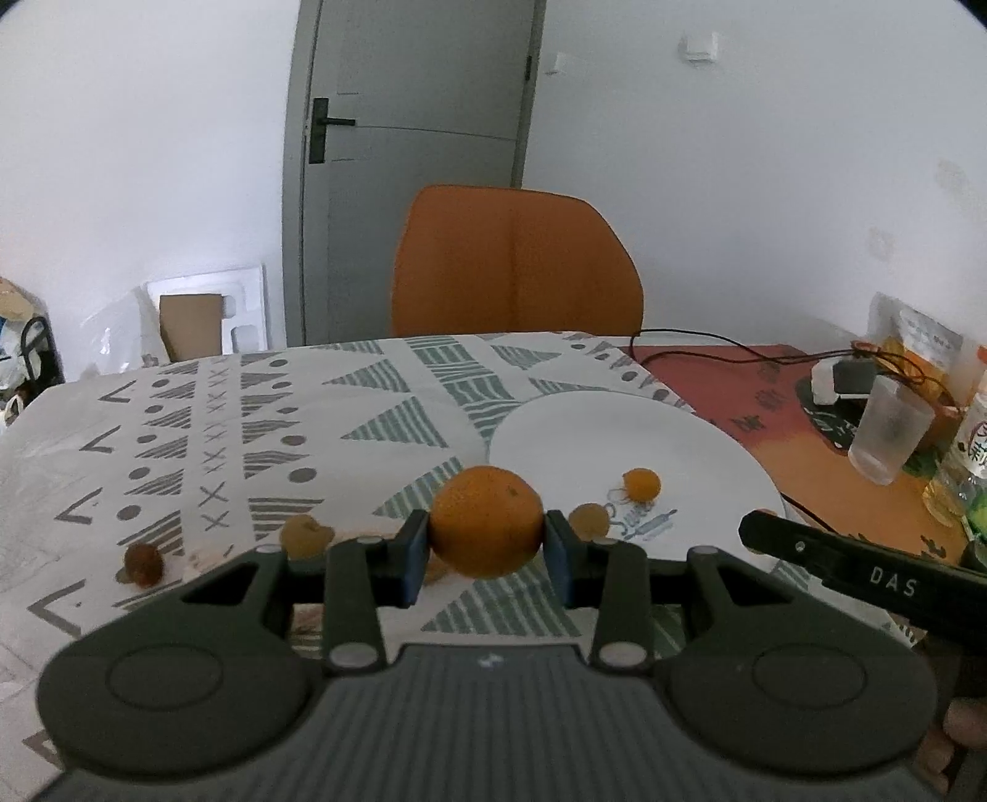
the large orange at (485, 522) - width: 0.034 m
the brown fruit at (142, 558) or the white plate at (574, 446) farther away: The white plate
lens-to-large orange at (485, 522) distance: 0.128 m
